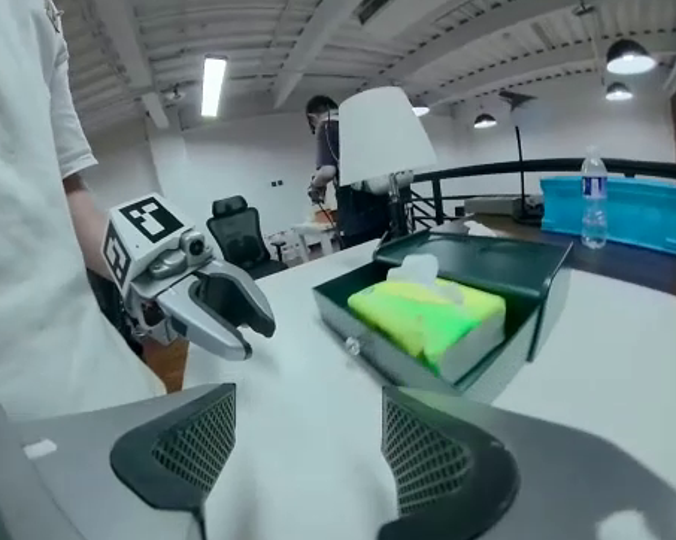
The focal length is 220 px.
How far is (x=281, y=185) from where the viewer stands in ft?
12.238

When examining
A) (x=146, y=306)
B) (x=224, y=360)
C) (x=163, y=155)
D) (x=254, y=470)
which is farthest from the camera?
(x=163, y=155)

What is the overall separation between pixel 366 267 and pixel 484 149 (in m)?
5.625

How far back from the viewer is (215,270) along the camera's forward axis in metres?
0.223

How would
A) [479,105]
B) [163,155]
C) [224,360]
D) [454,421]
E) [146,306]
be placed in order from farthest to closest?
1. [479,105]
2. [163,155]
3. [224,360]
4. [146,306]
5. [454,421]

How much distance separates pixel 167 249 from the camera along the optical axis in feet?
0.618

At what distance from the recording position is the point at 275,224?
3764 mm

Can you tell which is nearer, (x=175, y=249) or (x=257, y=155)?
(x=175, y=249)

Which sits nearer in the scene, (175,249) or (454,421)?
(454,421)

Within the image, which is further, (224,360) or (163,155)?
(163,155)

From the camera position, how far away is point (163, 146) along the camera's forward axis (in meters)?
2.597

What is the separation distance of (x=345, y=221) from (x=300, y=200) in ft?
9.356

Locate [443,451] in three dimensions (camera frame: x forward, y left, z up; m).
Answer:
(0.055, -0.034, -0.054)

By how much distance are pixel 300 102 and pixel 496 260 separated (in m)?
4.545

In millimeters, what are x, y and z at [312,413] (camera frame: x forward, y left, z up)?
(187, 21, -135)

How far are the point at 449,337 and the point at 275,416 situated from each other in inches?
6.79

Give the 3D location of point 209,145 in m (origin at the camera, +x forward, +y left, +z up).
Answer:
(3.089, 2.049, 2.100)

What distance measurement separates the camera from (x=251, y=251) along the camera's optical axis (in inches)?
80.44

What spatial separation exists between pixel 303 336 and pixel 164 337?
7.35 inches

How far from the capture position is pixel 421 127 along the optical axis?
15.89 inches

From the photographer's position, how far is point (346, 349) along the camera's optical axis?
0.889 feet

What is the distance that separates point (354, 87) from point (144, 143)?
3727mm

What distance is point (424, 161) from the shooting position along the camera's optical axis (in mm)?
396
